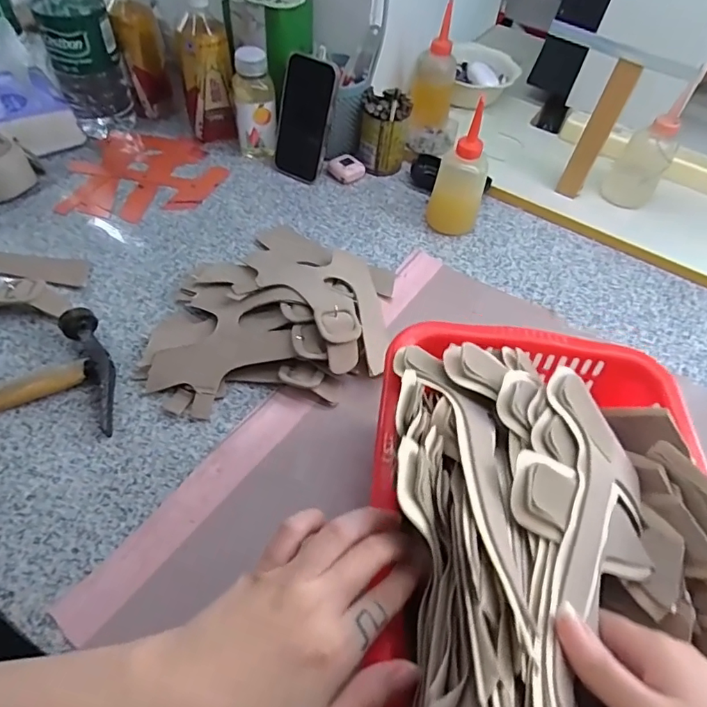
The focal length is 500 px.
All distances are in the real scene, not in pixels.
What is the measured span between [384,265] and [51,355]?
1.228 ft

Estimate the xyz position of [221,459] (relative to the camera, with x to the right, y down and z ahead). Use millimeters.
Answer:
(-118, 95, 445)

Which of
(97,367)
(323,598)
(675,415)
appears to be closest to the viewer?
(323,598)

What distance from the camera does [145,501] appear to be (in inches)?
16.50

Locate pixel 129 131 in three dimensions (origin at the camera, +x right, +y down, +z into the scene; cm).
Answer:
(-33.7, -33.4, 74.6)

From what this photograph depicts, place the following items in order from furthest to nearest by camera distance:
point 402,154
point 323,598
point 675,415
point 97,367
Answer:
1. point 402,154
2. point 97,367
3. point 675,415
4. point 323,598

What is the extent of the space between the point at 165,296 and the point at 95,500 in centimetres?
23.2

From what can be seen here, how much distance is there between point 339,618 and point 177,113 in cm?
79.5

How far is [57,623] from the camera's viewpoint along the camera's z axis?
36.4 cm

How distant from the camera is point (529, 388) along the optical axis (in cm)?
34.8

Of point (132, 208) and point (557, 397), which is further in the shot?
point (132, 208)

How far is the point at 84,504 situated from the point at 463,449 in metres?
0.317

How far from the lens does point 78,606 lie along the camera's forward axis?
0.371 meters

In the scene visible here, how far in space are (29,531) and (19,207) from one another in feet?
1.411

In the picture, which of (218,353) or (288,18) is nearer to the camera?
(218,353)

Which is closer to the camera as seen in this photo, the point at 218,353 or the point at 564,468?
the point at 564,468

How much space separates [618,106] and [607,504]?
0.494m

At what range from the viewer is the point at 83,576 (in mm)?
382

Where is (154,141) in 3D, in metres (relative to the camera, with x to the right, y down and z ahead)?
(-0.295, -0.313, 0.734)

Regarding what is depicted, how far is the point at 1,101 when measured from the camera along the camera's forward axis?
0.659m

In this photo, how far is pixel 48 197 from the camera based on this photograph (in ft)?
2.080

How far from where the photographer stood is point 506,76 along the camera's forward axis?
80.0cm

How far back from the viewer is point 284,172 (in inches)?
27.52
